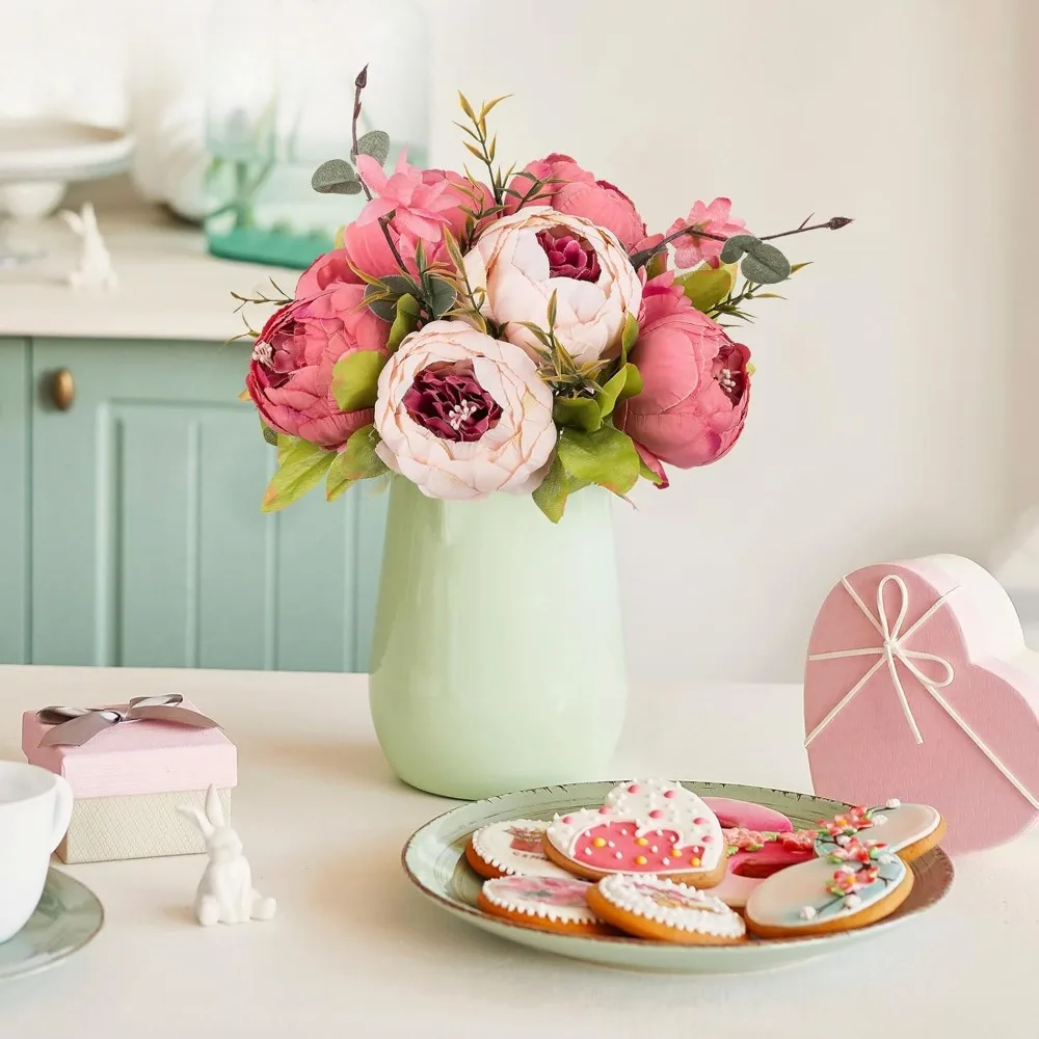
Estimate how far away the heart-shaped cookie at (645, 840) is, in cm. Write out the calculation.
Edge pixels: (545, 834), (726, 847)
Physical size ≈ 9.3 cm
Size in the image = √((726 − 545)² + (847 − 834)²) = 181 px
Focal length ≈ 3510 px
Depth = focal length × physical size / size in the image = 3510 × 9.3 / 181 = 180.3 cm
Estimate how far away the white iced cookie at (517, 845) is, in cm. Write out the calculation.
Edge pixels: (465, 846), (569, 874)
Physical size ≈ 5.6 cm
Size in the image = √((569 − 465)² + (874 − 846)²) = 108 px
Depth = focal length × physical size / size in the image = 3510 × 5.6 / 108 = 182.0 cm
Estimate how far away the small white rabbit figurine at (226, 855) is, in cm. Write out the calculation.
Edge pixels: (182, 806), (242, 923)
Physical size ≈ 6.7 cm
Size in the image = √((242 − 182)² + (923 − 806)²) = 131 px
Depth = focal length × physical size / size in the image = 3510 × 6.7 / 131 = 179.5 cm
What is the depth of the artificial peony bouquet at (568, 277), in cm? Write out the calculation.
Edge pixels: (265, 511), (848, 220)
Physical size ≈ 35.1 cm
Size in the image = √((848 − 265)² + (511 − 220)²) = 652 px
Depth = focal length × physical size / size in the image = 3510 × 35.1 / 652 = 189.0 cm
